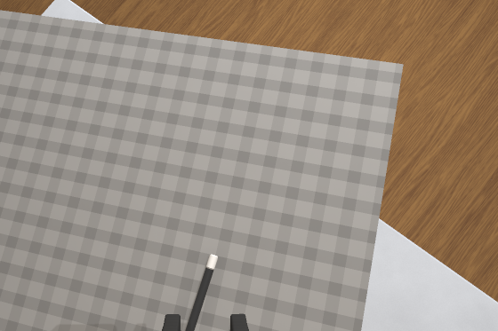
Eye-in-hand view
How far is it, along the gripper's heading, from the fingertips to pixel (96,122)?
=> About 18.6 centimetres
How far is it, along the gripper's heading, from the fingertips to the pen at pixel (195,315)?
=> About 8.8 centimetres
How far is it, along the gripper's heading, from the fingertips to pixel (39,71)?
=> About 22.0 centimetres
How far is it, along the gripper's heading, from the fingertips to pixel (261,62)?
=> About 19.4 centimetres
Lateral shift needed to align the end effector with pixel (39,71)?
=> Left: 16.3 centimetres
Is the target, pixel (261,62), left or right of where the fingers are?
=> Right
